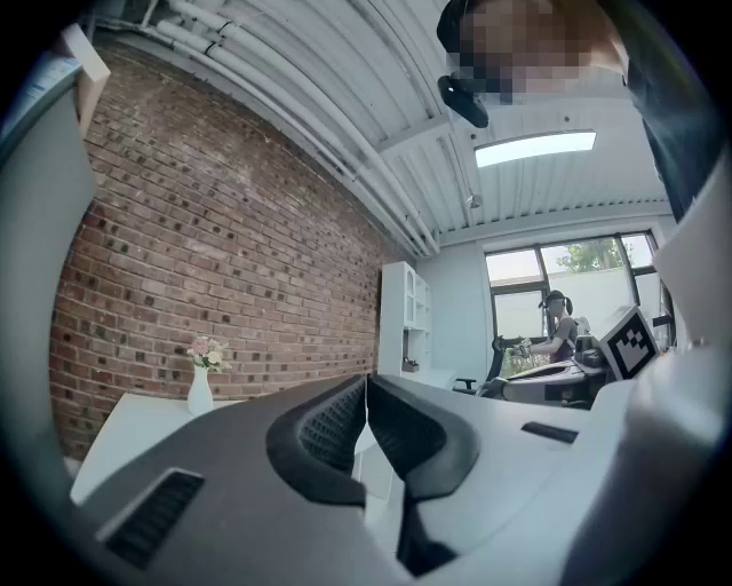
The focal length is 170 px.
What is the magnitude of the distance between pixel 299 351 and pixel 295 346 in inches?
1.90

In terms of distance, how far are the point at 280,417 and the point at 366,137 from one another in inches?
84.49

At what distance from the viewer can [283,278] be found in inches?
40.79

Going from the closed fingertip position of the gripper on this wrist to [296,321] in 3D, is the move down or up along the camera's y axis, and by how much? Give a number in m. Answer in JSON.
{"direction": "down", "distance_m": 0.149}

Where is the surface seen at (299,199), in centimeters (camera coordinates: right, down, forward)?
(-49.4, -68.6, 118.0)

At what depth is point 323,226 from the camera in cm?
136.3

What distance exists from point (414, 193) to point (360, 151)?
967 mm

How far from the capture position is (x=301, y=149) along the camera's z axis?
3.978ft

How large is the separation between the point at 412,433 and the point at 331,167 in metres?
1.940

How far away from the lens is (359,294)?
165.7cm

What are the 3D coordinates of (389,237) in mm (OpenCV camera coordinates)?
(347, -732, 2330)

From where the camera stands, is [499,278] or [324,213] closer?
[324,213]

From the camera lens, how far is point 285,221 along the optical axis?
3.533ft

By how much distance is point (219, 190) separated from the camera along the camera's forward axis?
0.718 metres

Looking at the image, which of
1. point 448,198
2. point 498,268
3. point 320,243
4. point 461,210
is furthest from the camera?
point 498,268

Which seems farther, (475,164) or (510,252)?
(510,252)

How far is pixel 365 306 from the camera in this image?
5.622 ft

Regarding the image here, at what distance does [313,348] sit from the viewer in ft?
3.808

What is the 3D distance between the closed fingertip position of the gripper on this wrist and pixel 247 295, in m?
0.980

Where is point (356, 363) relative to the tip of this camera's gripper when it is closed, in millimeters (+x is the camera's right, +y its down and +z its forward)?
(-82, 615, 1394)

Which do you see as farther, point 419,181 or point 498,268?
point 498,268

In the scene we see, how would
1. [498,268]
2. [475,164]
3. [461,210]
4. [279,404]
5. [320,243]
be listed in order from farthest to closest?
[498,268] → [461,210] → [475,164] → [320,243] → [279,404]

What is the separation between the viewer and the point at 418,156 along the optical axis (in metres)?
1.605

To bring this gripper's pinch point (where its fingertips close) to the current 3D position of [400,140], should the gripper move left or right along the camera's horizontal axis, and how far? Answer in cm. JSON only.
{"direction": "right", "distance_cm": 34.0}

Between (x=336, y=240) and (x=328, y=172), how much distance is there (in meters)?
0.727

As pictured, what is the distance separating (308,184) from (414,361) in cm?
230.2

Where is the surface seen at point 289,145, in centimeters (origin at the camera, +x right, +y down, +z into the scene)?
(-61.4, -119.2, 111.9)
